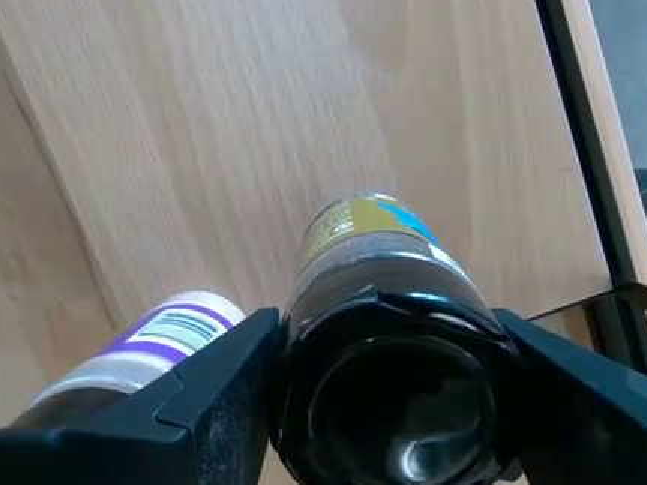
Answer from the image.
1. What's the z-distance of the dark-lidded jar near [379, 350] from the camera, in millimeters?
80
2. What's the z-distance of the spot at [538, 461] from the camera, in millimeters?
81
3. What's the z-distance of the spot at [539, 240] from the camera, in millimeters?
195
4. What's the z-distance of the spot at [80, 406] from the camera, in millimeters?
117
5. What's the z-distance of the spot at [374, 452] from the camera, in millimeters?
83
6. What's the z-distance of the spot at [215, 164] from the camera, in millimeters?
193
